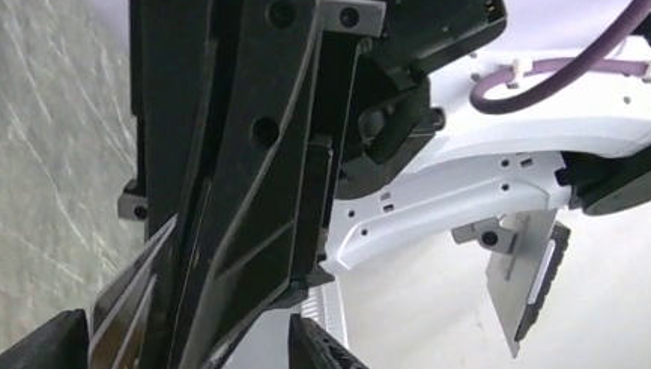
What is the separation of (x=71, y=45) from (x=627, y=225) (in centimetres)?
133.3

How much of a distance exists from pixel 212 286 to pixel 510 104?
0.241m

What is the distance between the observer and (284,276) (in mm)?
222

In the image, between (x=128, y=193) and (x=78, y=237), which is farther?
(x=78, y=237)

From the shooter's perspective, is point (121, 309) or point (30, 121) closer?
point (121, 309)

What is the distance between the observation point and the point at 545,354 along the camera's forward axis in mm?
2104

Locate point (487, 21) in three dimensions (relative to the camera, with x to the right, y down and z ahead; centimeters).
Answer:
(6.1, -6.2, 27.4)

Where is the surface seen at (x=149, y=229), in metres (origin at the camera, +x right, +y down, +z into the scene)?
(-0.049, 0.012, 0.176)

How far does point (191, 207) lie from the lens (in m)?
0.178

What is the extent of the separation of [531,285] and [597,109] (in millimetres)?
458

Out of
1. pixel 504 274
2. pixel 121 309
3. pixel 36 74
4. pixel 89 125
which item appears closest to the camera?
pixel 121 309

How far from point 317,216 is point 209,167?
5.2 centimetres

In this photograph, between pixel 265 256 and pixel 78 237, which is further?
pixel 78 237

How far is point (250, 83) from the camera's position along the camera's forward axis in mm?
185

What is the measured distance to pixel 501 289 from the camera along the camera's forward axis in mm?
1004

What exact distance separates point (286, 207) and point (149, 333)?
6.7 centimetres

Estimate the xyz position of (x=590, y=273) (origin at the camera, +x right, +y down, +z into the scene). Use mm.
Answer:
(638, 222, 1703)

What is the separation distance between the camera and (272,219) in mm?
209

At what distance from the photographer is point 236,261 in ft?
0.629

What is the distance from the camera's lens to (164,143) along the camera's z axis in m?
0.184

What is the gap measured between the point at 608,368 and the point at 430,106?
2.201 meters

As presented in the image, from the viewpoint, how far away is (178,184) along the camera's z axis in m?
0.181

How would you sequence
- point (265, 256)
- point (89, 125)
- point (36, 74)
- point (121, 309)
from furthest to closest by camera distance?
point (89, 125), point (36, 74), point (265, 256), point (121, 309)
